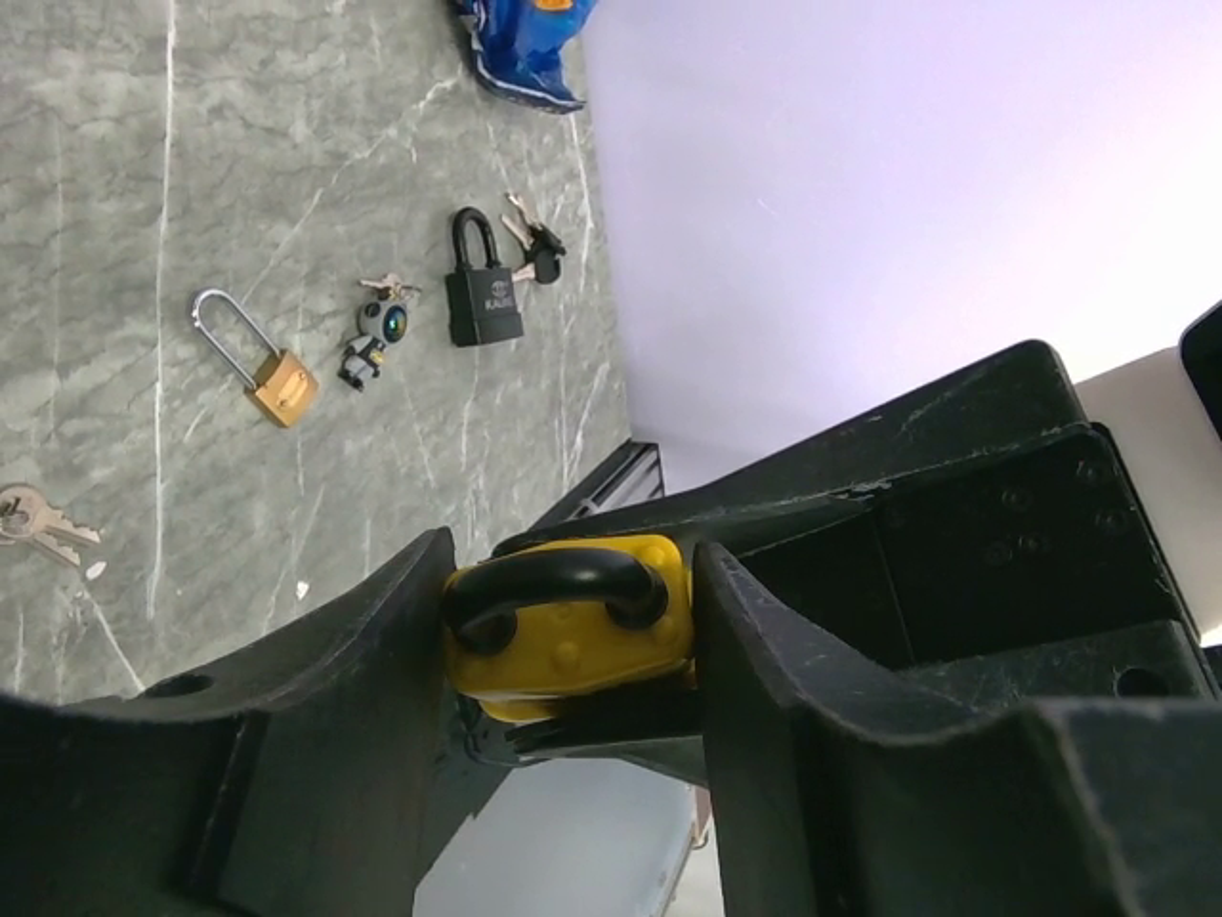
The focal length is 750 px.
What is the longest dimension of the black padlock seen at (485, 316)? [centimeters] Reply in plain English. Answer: In real life, the black padlock seen at (485, 316) is about 9.1 centimetres long.
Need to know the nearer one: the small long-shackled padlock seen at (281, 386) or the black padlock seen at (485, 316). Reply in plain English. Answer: Between the small long-shackled padlock seen at (281, 386) and the black padlock seen at (485, 316), the one that comes first in depth is the small long-shackled padlock.
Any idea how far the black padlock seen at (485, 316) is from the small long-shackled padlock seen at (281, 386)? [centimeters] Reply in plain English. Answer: distance from the black padlock seen at (485, 316) to the small long-shackled padlock seen at (281, 386) is roughly 15.9 centimetres
